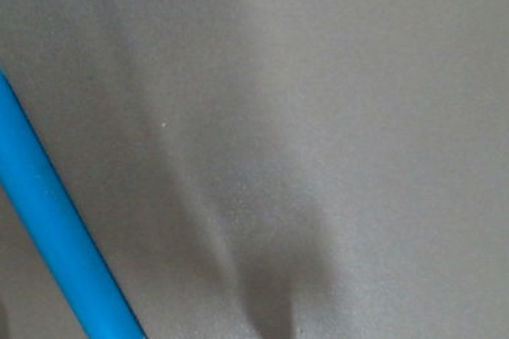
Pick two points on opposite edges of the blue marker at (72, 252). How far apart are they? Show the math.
True size ≈ 1.5 cm
Opposite edges: (47, 266), (92, 242)
Size in the image = √((92 − 47)² + (266 − 242)²) = 51 px
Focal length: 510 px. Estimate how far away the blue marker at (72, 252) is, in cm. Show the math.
Distance = focal length × true size ÷ size in the image = 510 × 1.5 ÷ 51 = 15.0 cm
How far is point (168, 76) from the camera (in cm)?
15.1
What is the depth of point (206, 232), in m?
0.158
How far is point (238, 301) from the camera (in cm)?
16.1
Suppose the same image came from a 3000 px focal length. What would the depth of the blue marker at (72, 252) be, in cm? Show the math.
Distance = focal length × true size ÷ size in the image = 3000 × 1.5 ÷ 51 = 88.2 cm
